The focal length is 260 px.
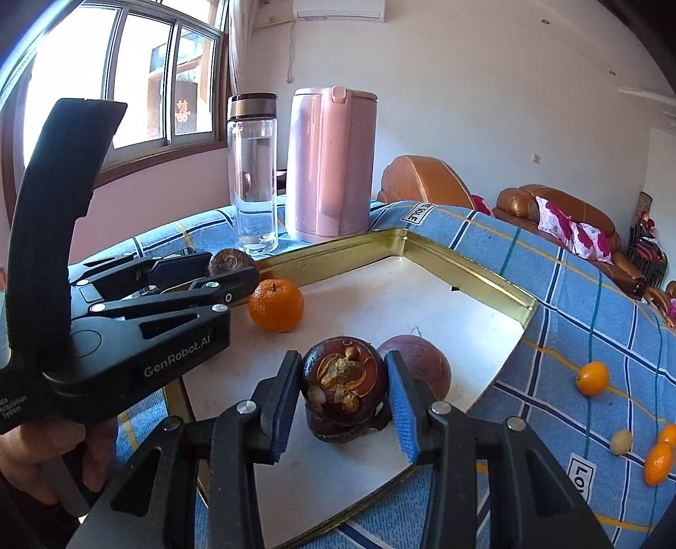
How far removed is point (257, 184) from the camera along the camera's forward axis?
0.959 ft

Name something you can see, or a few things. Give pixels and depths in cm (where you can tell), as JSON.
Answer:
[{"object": "similar dark fruit", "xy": [342, 429]}, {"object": "pale yellowish oval fruit", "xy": [621, 441]}, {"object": "shallow gold-rimmed rectangular metal tray", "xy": [469, 270], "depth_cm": 25.5}]

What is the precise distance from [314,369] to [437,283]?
0.714 ft

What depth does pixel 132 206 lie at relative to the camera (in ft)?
3.20

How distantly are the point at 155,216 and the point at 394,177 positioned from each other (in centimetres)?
151.3

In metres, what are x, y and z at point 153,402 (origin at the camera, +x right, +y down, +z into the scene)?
(-0.139, 0.083, 0.142)

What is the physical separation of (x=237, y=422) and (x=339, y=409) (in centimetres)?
4.4

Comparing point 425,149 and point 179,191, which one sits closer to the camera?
point 179,191

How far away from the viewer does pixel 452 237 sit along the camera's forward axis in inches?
13.45

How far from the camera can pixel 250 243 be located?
0.34 metres

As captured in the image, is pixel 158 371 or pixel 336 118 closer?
pixel 158 371

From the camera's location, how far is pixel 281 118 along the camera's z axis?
77.11 inches

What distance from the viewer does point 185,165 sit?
1.27 meters

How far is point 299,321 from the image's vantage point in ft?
0.70

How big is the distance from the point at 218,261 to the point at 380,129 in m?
2.35

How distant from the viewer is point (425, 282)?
0.28m

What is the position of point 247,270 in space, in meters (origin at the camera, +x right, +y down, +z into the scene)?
(-0.059, -0.013, 0.157)

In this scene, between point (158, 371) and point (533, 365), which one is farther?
point (533, 365)
